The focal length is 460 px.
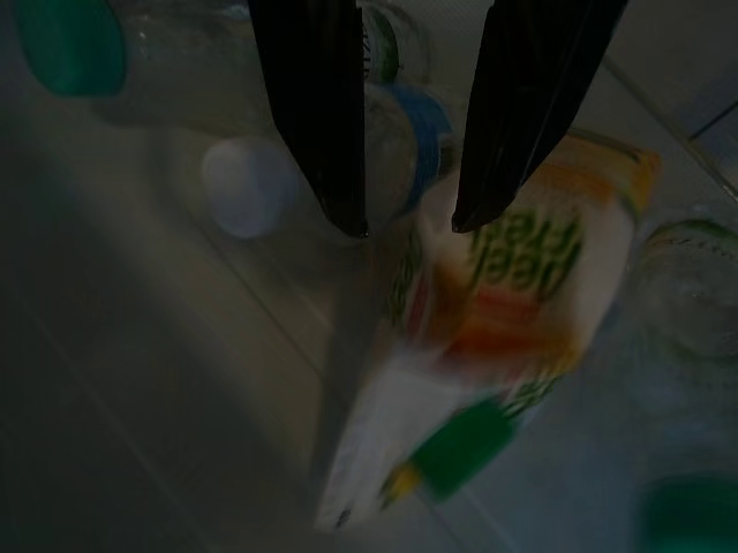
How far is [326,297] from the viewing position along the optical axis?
265 mm

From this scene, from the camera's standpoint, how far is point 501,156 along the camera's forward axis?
80 millimetres

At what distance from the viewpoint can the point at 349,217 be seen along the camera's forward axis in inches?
3.64

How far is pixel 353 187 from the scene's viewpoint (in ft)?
0.28

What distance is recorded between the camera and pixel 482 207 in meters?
0.09
